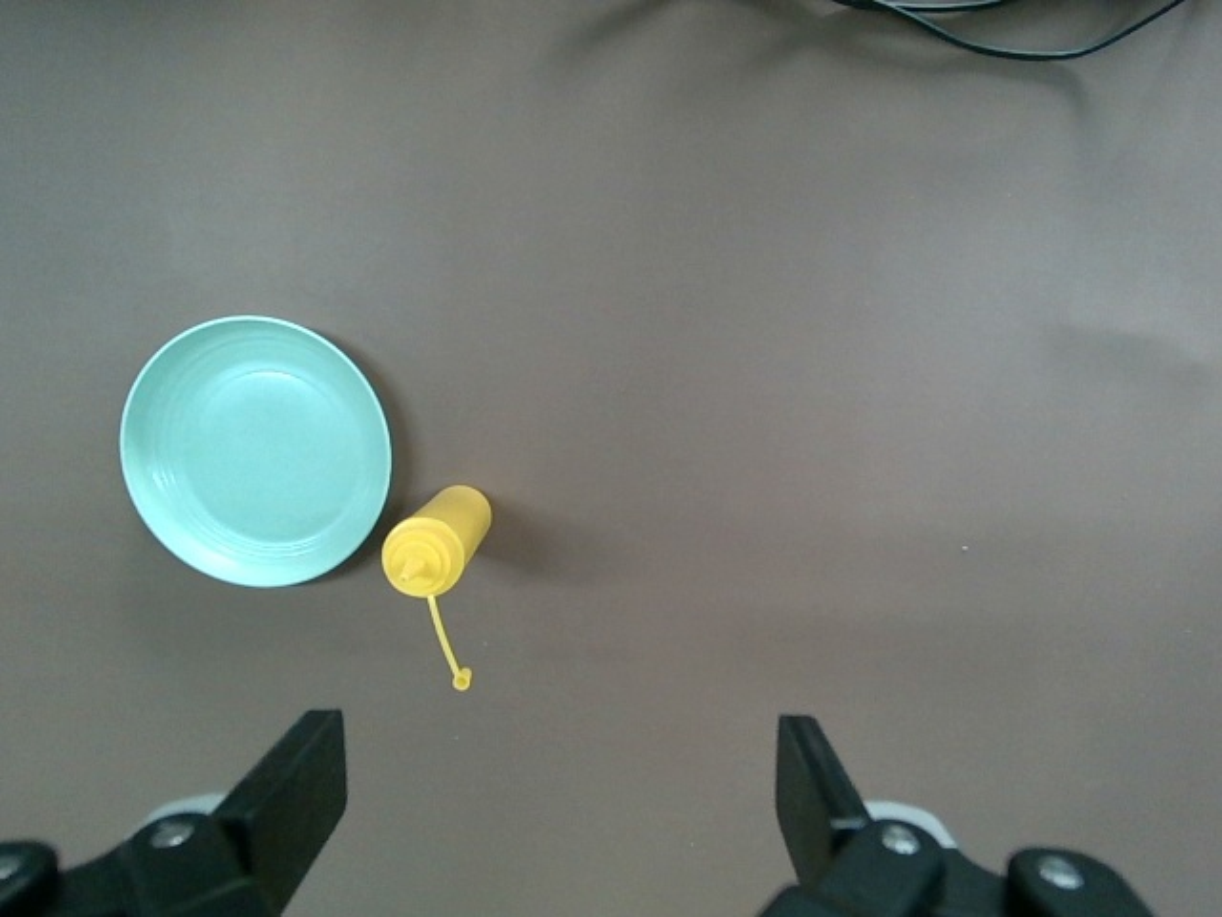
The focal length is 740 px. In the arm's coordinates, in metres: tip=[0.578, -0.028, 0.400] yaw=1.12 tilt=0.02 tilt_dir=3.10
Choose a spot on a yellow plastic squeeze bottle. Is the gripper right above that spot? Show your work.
Yellow plastic squeeze bottle: at (430, 545)
Where the gripper would land: (600, 487)
Gap right in the image ≈ -0.095 m
Gap up in the image ≈ -0.013 m
Image right, in the arm's axes = (cos(yaw), sin(yaw)) = (cos(1.12), sin(1.12)) = (0.436, 0.900)
Image up, in the arm's axes = (-sin(yaw), cos(yaw)) = (-0.900, 0.436)
Move = gap right · image right + gap up · image up = -0.095 · (0.436, 0.900) + (-0.013) · (-0.900, 0.436) = (-0.030, -0.091) m
New position = tip + move = (0.578, -0.028) + (-0.030, -0.091) = (0.548, -0.119) m
Length of the move = √((-0.030)² + (-0.091)²) = 0.096 m
Lined up (within 0.02 m)? 0.096 ≥ 0.02, so no
